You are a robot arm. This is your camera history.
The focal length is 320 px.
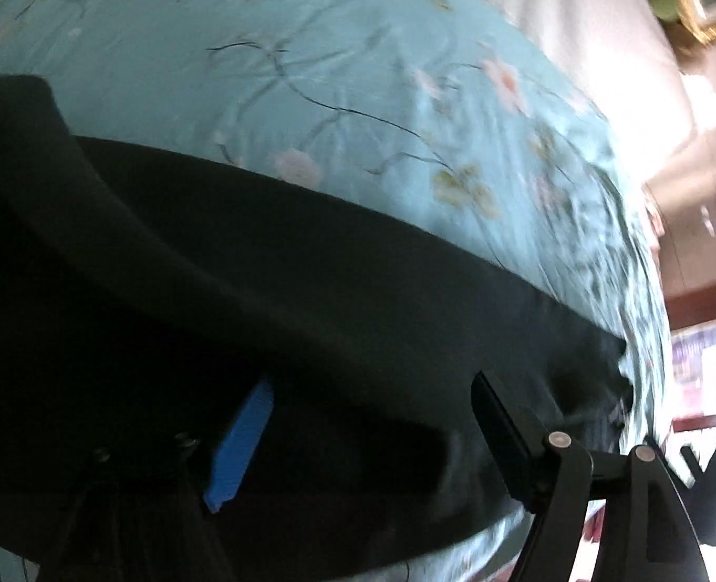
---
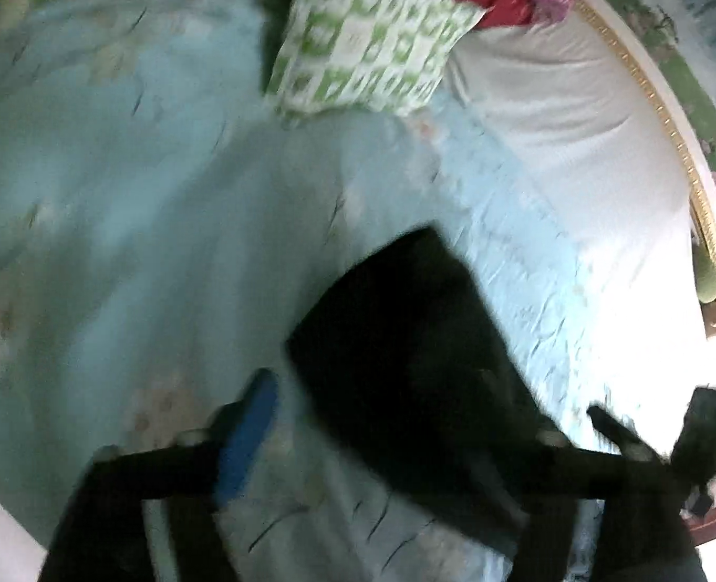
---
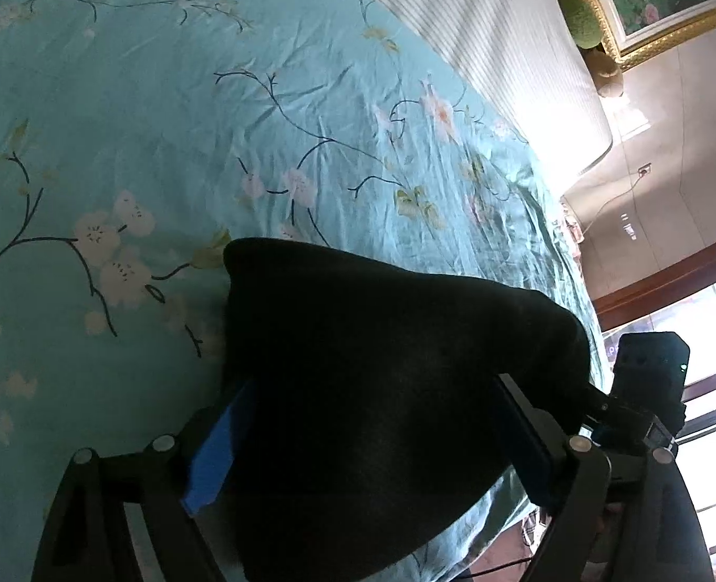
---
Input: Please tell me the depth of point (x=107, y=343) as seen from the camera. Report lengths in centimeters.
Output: ~10.2 cm
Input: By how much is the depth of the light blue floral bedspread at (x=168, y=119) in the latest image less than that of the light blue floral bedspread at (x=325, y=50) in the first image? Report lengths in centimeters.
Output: 6.1 cm
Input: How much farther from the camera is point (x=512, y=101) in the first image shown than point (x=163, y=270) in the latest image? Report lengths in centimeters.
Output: 20.1 cm
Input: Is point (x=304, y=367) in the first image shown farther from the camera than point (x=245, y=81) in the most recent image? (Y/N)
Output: N
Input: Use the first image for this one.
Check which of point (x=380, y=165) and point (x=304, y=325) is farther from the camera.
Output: point (x=380, y=165)
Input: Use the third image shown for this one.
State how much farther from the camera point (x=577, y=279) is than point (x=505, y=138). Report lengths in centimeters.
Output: ~11.9 cm
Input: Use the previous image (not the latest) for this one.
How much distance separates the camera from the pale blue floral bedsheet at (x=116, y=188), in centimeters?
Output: ~11.6 cm
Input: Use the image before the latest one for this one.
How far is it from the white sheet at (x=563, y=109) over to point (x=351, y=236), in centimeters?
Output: ~52.7 cm
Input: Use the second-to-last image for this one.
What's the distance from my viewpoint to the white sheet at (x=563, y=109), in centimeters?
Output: ~44.7 cm
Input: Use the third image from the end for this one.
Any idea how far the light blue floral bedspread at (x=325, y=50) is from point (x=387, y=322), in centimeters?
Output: ~21.4 cm
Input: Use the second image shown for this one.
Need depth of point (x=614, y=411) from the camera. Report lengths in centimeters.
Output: ~55.4 cm
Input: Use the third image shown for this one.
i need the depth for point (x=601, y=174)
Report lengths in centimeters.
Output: ~116.2 cm
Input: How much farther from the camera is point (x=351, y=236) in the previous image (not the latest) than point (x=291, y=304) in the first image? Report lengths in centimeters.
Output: 9.5 cm
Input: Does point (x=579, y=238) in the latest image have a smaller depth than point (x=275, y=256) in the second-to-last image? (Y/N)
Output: N
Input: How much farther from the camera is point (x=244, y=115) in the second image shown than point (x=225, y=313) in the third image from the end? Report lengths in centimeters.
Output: 9.2 cm
